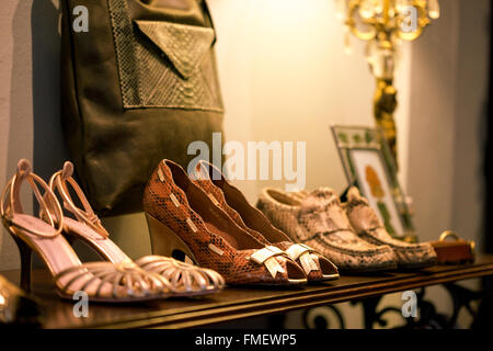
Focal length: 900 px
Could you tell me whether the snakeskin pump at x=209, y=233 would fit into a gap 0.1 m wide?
Yes.
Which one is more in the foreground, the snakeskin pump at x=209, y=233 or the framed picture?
snakeskin pump
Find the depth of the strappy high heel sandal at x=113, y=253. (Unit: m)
1.058
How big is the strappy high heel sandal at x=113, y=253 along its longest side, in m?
0.211
